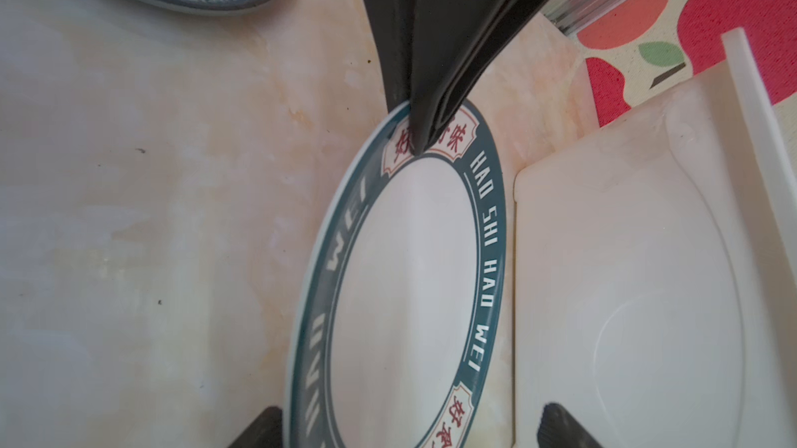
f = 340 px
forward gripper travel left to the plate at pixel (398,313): 54 millimeters
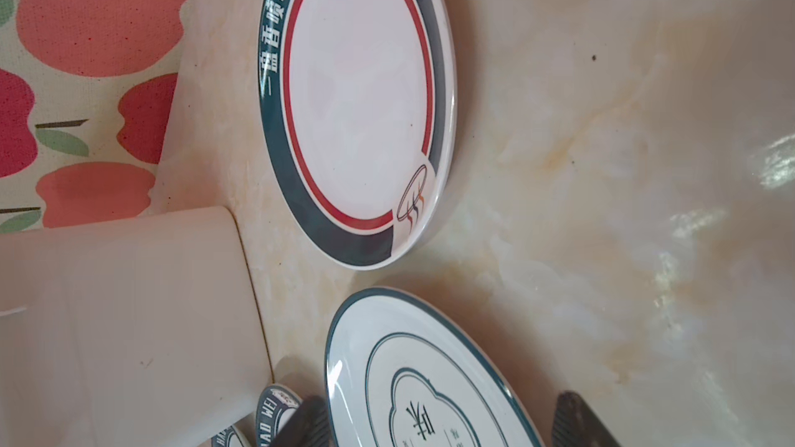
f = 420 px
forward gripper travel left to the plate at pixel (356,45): 184 millimeters
